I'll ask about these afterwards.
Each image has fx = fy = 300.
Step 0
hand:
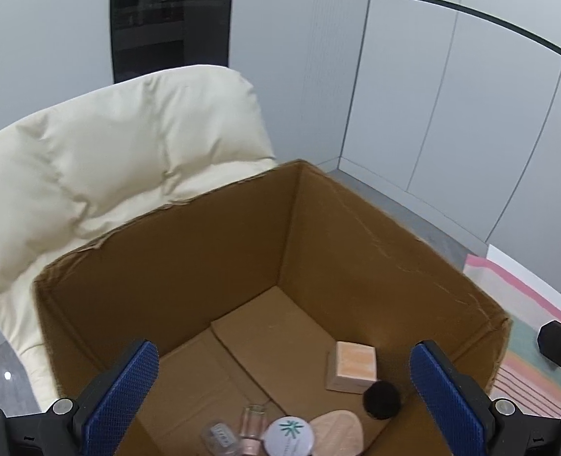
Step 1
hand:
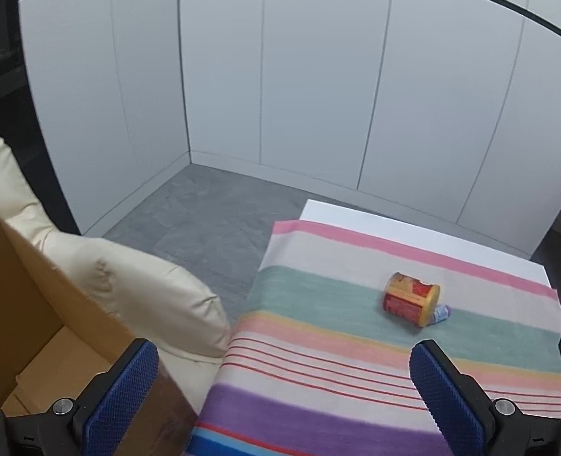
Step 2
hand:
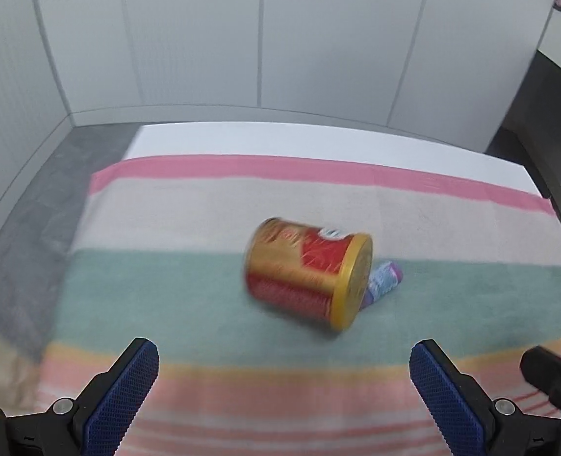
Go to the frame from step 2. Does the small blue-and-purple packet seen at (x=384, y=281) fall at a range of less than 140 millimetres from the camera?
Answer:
No.
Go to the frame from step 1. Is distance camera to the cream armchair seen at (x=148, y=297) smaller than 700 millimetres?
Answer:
Yes.
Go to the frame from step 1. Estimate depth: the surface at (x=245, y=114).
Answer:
Looks like 1281 millimetres.
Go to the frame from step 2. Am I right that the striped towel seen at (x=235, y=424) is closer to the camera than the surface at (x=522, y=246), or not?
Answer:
Yes.
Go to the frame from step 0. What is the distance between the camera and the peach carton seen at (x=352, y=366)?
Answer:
Around 324 millimetres.
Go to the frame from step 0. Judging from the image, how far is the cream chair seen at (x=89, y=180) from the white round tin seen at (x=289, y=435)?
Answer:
roughly 396 millimetres
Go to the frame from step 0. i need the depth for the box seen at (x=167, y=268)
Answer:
The depth is 273 millimetres.
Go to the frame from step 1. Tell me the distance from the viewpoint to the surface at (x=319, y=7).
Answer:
Roughly 868 millimetres.
